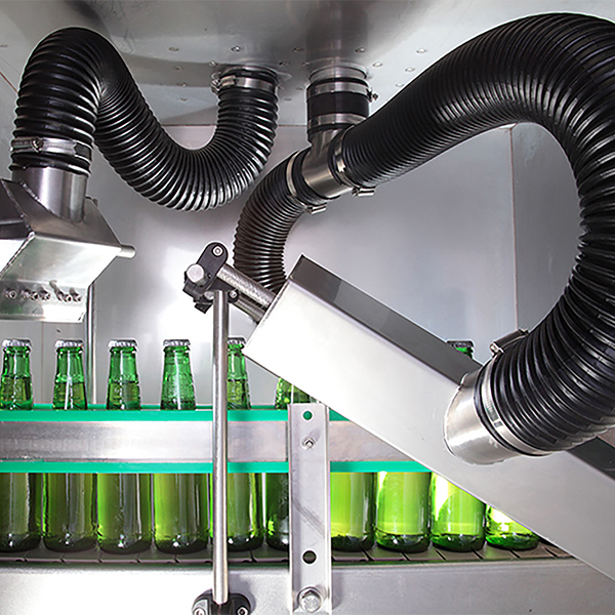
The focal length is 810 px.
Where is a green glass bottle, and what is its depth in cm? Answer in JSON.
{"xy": [125, 487], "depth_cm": 96.4}
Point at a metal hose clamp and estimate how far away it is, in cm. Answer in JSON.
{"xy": [50, 147], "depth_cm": 77.5}
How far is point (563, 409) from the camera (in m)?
0.56
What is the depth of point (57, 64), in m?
0.81
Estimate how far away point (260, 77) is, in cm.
118.2
